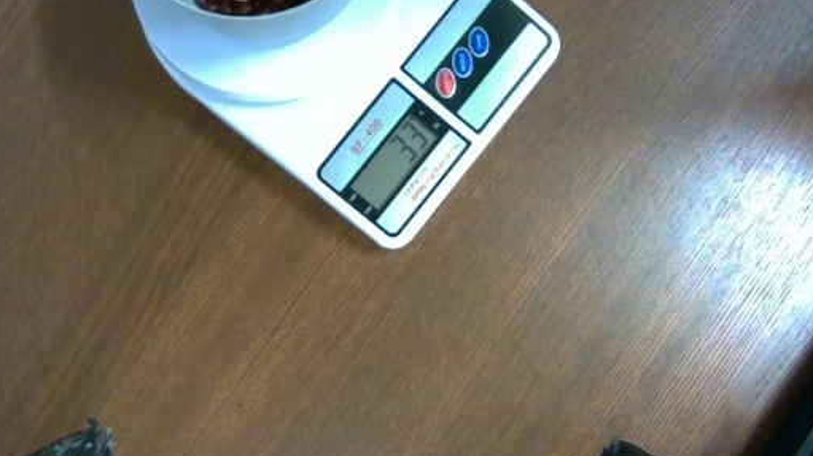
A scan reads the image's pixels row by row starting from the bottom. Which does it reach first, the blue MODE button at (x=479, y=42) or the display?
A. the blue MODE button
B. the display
B
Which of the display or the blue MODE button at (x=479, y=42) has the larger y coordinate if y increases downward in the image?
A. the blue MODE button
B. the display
B
